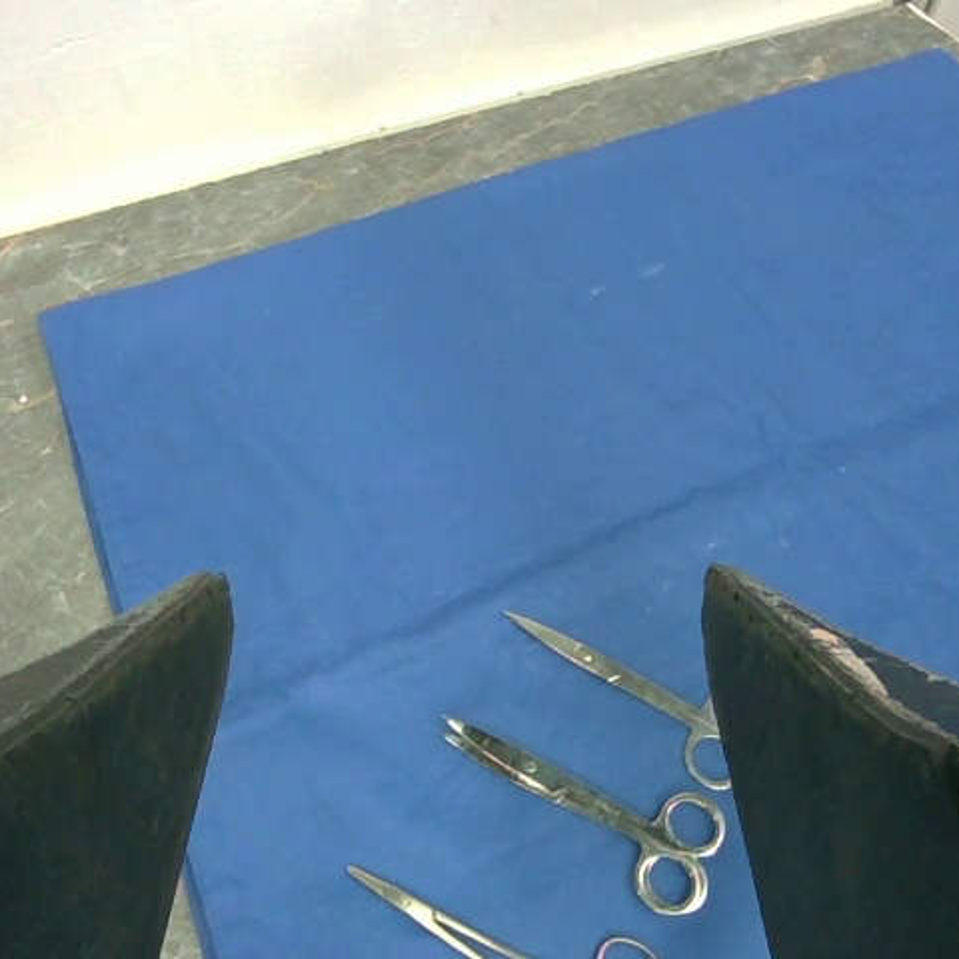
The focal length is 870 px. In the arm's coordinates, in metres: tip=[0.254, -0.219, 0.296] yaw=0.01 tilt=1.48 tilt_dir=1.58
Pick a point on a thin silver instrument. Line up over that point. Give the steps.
Thin silver instrument: pixel (400, 898)
Going straight down, the gripper lands at: (461, 879)
Offset right in the image ≈ -0.026 m
Offset up in the image ≈ -0.008 m
Image right, in the arm's axes = (cos(yaw), sin(yaw)) = (cos(0.01), sin(0.01)) = (1.000, 0.010)
Image up, in the arm's axes = (-sin(yaw), cos(yaw)) = (-0.010, 1.000)
Move = offset right × image right + offset up × image up = -0.026 × (1.000, 0.010) + (-0.008) × (-0.010, 1.000) = (-0.026, -0.008) m
Target = tip + move = (0.254, -0.219) + (-0.026, -0.008) = (0.228, -0.227) m
Distance to move = √((-0.026)² + (-0.008)²) = 0.027 m
Lined up already (within 0.02 m)? 0.027 ≥ 0.02, so no
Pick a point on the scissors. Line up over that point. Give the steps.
Scissors: pixel (640, 688)
Going straight down, the gripper lands at: (461, 879)
Offset right in the image ≈ 0.087 m
Offset up in the image ≈ 0.085 m
Image right, in the arm's axes = (cos(yaw), sin(yaw)) = (cos(0.01), sin(0.01)) = (1.000, 0.010)
Image up, in the arm's axes = (-sin(yaw), cos(yaw)) = (-0.010, 1.000)
Move = offset right × image right + offset up × image up = 0.087 × (1.000, 0.010) + 0.085 × (-0.010, 1.000) = (0.086, 0.086) m
Target = tip + move = (0.254, -0.219) + (0.086, 0.086) = (0.340, -0.133) m
Distance to move = √(0.086² + 0.086²) = 0.122 m
Lined up already (within 0.02 m)? 0.122 ≥ 0.02, so no
